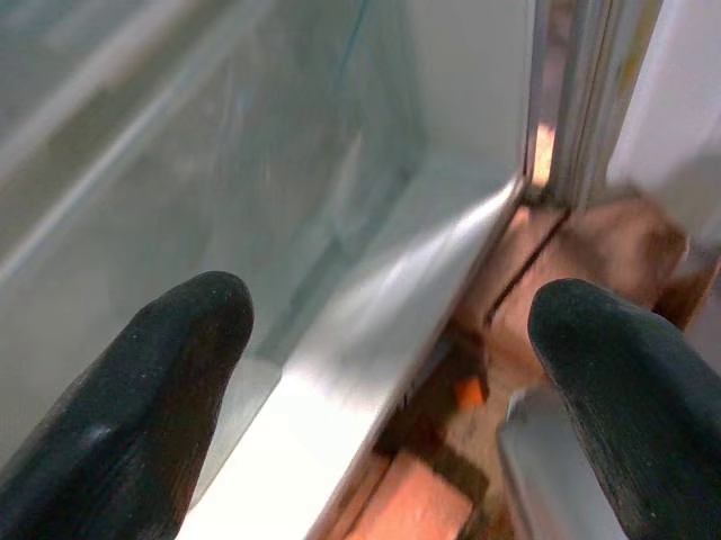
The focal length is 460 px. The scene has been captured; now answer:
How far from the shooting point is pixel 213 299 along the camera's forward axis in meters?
0.083

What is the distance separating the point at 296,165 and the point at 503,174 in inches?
6.81

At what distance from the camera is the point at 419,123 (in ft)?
1.195

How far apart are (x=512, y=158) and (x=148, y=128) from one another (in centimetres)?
26.3

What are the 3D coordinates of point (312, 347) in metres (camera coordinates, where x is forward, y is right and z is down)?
(0.338, -0.040, 0.057)

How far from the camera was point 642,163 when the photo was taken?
1.001 ft

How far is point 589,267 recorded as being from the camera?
37.2 centimetres

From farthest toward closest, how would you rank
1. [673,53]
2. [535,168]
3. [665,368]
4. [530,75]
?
1. [535,168]
2. [530,75]
3. [673,53]
4. [665,368]

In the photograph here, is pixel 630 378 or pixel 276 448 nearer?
pixel 630 378

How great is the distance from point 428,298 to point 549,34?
0.184 meters

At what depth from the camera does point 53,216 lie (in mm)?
171

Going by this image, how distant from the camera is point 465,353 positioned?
534 millimetres

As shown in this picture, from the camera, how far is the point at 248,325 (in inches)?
3.98

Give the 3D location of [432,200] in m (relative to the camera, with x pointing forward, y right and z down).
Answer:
(0.369, 0.053, -0.057)

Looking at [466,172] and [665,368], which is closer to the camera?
[665,368]

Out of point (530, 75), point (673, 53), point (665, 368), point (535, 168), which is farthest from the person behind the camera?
point (535, 168)

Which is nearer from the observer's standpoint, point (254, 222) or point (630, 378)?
point (630, 378)

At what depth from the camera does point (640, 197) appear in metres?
0.367

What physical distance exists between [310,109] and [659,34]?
18.7 centimetres

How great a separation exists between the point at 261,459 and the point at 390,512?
196 millimetres

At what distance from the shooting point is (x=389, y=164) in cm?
36.9

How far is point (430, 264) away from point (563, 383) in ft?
0.848

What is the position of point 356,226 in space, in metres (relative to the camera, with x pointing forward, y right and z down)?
(0.362, -0.008, -0.035)
